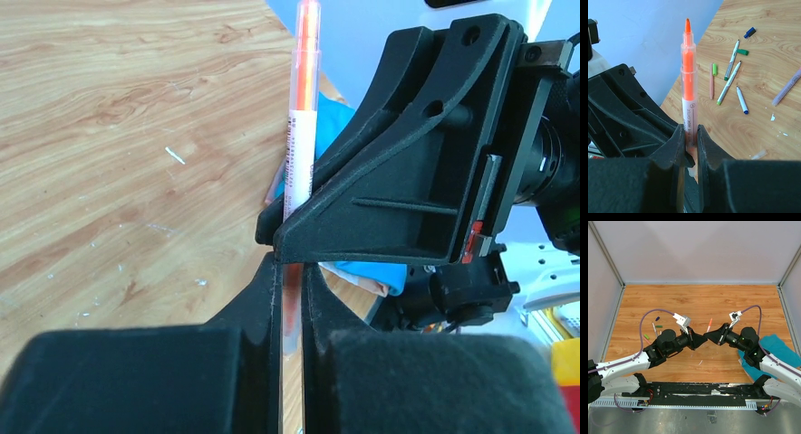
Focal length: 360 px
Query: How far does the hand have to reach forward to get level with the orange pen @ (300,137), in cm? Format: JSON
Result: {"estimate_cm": 1.7}
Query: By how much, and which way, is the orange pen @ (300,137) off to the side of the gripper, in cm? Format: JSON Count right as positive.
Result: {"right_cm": 0.2}
